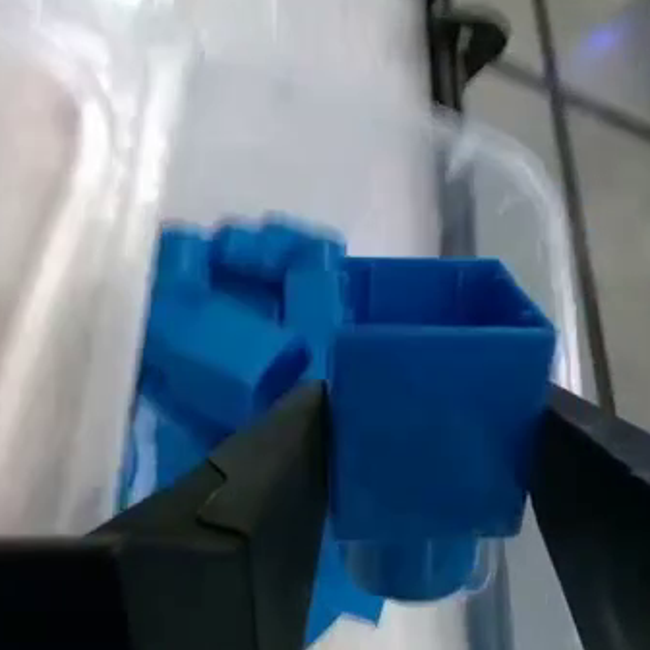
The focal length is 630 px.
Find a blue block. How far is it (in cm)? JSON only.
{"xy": [443, 347], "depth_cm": 8.6}
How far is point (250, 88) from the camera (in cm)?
23.5
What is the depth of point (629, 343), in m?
1.937
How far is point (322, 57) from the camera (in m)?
0.460
